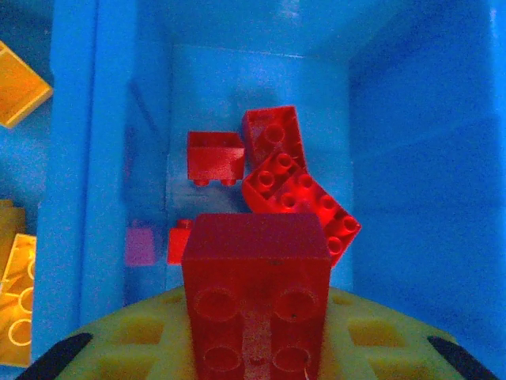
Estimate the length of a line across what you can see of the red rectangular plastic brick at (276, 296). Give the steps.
True span ~ 3.0 cm
Edges: (186, 296), (327, 296)
Span in pixels = 327 - 186 = 141 px
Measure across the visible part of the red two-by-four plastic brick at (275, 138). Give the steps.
True span ~ 3.3 cm
Edges: (246, 142), (299, 136)
Span in pixels = sqrt((299 - 246)**2 + (142 - 136)**2) = 53 px
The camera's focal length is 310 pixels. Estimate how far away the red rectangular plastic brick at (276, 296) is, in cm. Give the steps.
Depth = focal length * true span / span in pixels = 310 * 3.0 / 141 = 6.6 cm
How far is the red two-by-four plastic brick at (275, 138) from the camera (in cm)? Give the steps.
Depth = focal length * true span / span in pixels = 310 * 3.3 / 53 = 19.3 cm
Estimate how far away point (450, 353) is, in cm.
5.6
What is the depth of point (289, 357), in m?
0.067
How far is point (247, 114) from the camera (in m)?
0.186
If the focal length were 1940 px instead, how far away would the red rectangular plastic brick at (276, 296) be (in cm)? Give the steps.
Depth = focal length * true span / span in pixels = 1940 * 3.0 / 141 = 41.3 cm
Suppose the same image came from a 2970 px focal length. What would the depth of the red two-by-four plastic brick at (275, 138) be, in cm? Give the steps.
Depth = focal length * true span / span in pixels = 2970 * 3.3 / 53 = 184.9 cm
